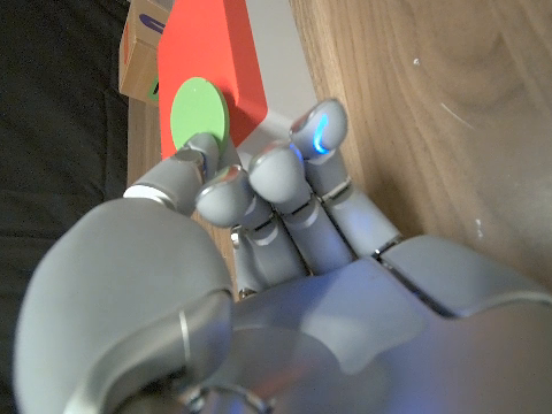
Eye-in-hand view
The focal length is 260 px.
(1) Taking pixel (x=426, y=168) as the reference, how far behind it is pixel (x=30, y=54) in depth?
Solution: 45.7 cm
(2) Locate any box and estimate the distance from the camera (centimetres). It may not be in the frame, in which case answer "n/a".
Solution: (x=230, y=69), 15.0 cm
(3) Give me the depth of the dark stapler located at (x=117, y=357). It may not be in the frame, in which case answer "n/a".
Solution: n/a
